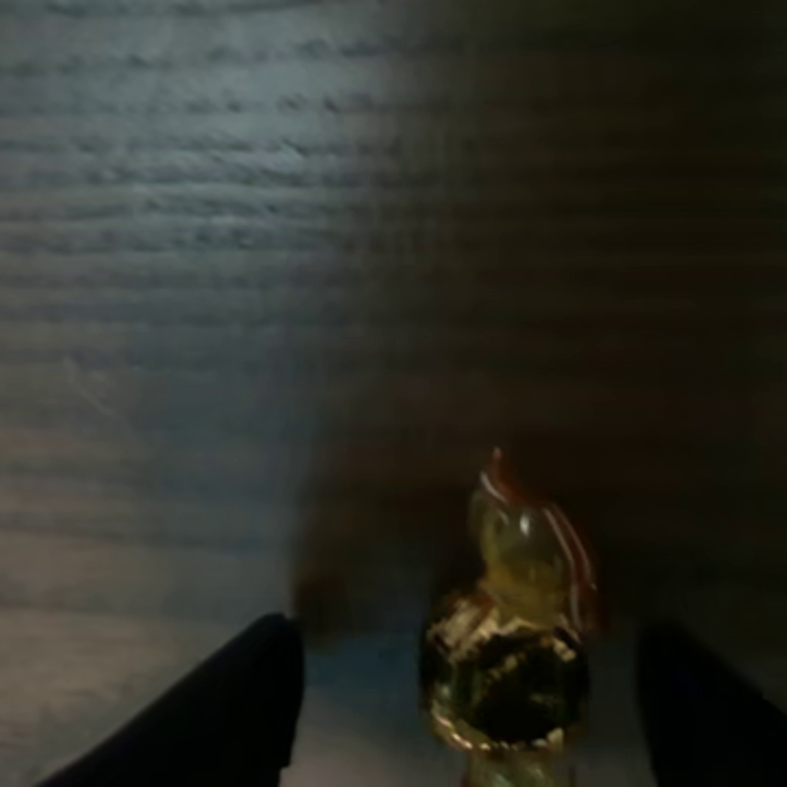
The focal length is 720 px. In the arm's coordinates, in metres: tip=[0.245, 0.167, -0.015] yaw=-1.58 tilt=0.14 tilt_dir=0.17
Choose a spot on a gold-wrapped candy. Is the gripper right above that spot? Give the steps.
Gold-wrapped candy: pixel (517, 602)
Going straight down, the gripper lands at: (481, 620)
Gap right in the image ~ 0.005 m
Gap up in the image ~ 0.012 m
Image right, in the arm's axes = (cos(yaw), sin(yaw)) = (cos(-1.58), sin(-1.58)) = (-0.009, -1.000)
Image up, in the arm's axes = (-sin(yaw), cos(yaw)) = (1.000, -0.009)
Move = gap right * image right + gap up * image up = 0.005 * (-0.009, -1.000) + 0.012 * (1.000, -0.009) = (0.012, -0.005) m
Goal = tip + move = (0.245, 0.167) + (0.012, -0.005) = (0.257, 0.162) m
Distance to move = sqrt(0.012**2 + (-0.005)**2) = 0.013 m
Lined up (within 0.02 m)? 0.013 < 0.02, so yes
